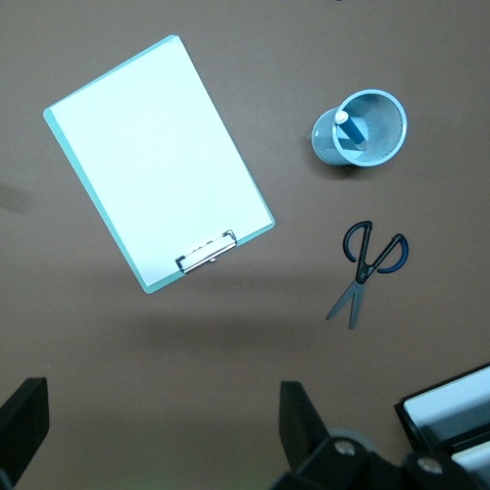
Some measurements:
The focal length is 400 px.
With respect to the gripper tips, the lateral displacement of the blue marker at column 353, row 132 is 21.5 centimetres to the right.
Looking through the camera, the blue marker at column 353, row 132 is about 49.3 centimetres away.
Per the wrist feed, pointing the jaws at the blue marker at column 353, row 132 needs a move up.
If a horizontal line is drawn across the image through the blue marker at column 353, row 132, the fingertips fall below it.
